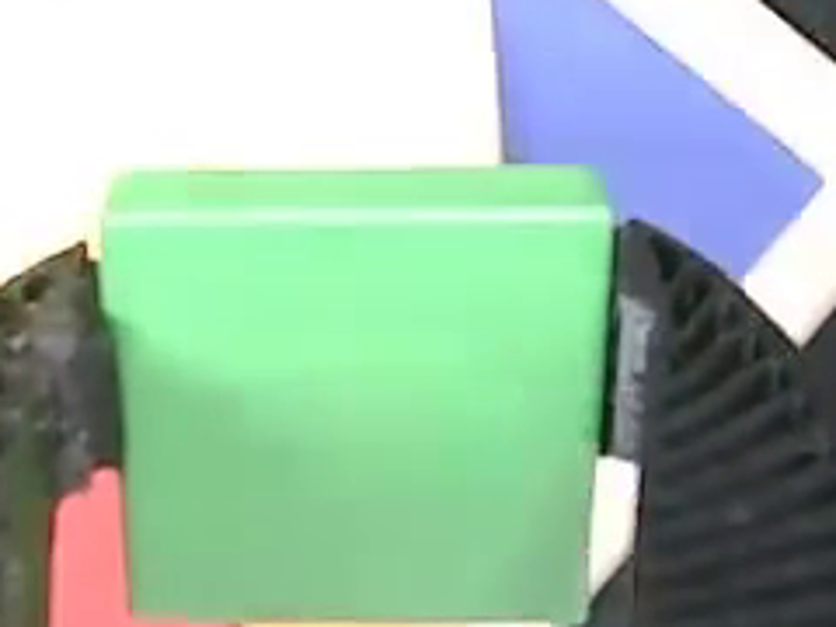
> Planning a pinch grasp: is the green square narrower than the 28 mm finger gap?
No
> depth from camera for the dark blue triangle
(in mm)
The depth is 174 mm.
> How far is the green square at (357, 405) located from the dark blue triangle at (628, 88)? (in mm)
Roughly 61 mm.
